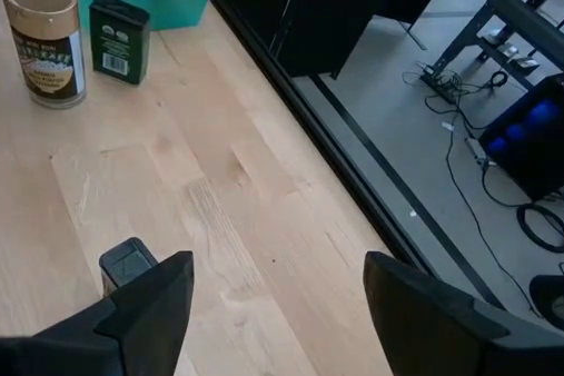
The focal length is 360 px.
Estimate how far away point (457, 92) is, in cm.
232.0
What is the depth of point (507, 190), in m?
1.937
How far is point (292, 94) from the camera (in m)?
0.481
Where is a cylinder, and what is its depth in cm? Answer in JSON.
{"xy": [43, 18], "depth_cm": 30.0}
